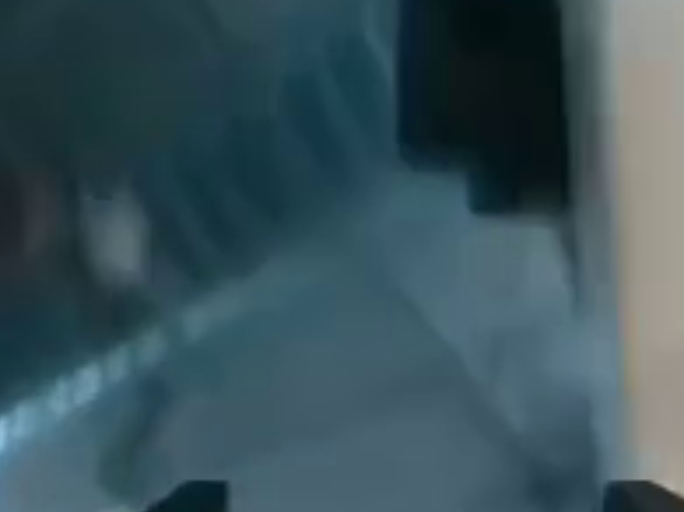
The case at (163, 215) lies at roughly 0.187 m from the camera.
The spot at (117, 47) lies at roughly 0.181 m from the camera.
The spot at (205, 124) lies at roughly 0.179 m from the camera.
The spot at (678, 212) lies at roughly 0.160 m from the camera.
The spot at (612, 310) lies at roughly 0.168 m from the camera.
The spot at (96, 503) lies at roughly 0.213 m from the camera.
